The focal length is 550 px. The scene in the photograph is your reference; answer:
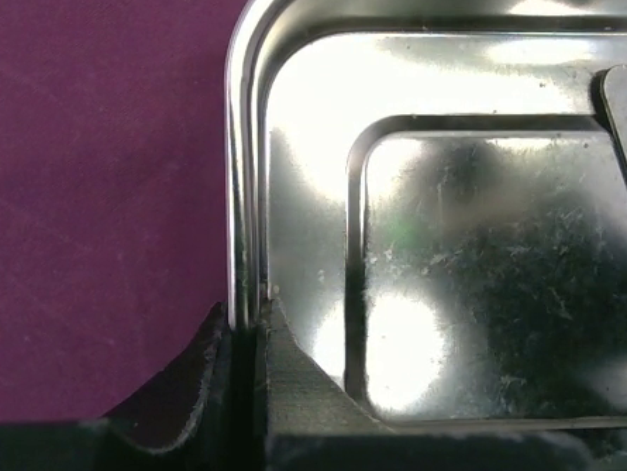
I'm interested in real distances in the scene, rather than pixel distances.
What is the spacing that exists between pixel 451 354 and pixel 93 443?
14.3 centimetres

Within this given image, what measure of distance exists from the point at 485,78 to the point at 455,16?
0.065ft

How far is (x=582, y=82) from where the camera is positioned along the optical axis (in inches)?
6.21

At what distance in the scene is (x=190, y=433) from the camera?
65mm

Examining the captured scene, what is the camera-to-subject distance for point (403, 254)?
0.16 metres

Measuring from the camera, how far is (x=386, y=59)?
0.15 meters

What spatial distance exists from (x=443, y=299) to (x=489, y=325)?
0.02 metres

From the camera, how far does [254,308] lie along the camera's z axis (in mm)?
126

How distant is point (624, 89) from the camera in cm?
15.9

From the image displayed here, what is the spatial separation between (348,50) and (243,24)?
0.04 metres

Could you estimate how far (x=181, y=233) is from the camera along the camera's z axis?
153mm

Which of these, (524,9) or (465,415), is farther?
(465,415)

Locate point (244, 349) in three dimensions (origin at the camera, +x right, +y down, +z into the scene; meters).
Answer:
(-0.013, 0.022, 0.107)

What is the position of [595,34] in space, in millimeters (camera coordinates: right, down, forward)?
(80, -57, 157)

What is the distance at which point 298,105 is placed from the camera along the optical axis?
0.15 metres

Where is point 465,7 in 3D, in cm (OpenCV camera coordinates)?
(3.9, -5.9, 14.1)

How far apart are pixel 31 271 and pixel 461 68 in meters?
0.13

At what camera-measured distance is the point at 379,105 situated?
154 mm

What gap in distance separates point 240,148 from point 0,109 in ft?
0.24
